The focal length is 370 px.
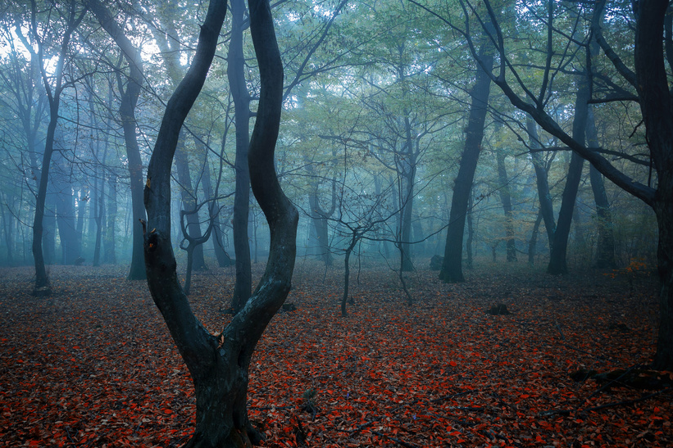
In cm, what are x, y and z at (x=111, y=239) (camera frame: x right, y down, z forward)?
(-1790, 124, 2788)

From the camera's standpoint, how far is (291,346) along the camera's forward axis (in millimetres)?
6682

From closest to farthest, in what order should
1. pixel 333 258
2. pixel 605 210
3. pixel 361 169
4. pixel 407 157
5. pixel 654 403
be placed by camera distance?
1. pixel 654 403
2. pixel 605 210
3. pixel 407 157
4. pixel 333 258
5. pixel 361 169

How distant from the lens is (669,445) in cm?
344

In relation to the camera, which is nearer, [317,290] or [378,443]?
[378,443]

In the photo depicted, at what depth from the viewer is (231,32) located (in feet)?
27.4

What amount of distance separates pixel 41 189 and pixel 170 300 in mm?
10710

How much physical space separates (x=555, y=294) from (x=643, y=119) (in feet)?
21.0

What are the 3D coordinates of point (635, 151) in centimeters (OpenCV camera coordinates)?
(1344, -327, 1778)

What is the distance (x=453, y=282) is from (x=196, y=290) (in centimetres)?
842

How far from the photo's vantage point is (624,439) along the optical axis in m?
3.55

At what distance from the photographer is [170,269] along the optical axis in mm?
2984

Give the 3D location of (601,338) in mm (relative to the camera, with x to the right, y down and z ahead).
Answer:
(4406, 1932, 6466)

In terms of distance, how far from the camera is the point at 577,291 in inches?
413

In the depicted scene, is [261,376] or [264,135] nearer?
[264,135]

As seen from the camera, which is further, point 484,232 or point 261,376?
point 484,232

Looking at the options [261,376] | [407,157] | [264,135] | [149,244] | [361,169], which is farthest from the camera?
[361,169]

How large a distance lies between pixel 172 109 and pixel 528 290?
10800 millimetres

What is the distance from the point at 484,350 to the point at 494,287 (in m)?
6.06

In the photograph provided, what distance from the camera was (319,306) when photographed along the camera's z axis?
971 cm

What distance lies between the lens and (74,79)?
32.2 feet

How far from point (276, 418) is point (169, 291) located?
202cm

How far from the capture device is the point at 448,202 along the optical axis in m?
31.3
